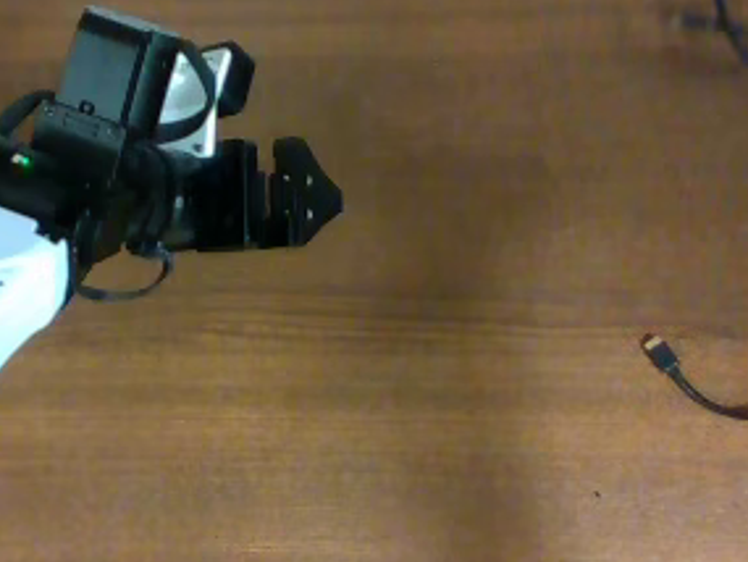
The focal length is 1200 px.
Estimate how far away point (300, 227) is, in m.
0.712
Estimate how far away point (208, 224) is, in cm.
72.5
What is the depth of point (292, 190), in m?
0.712
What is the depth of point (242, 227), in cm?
71.2
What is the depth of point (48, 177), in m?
0.588
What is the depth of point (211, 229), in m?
0.729
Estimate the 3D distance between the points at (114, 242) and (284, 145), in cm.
15.4
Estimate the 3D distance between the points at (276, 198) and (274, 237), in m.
0.024
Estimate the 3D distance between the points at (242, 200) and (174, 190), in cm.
4.4
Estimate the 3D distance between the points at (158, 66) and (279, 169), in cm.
11.8
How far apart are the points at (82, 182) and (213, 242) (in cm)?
15.5
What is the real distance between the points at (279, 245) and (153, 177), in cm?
9.0
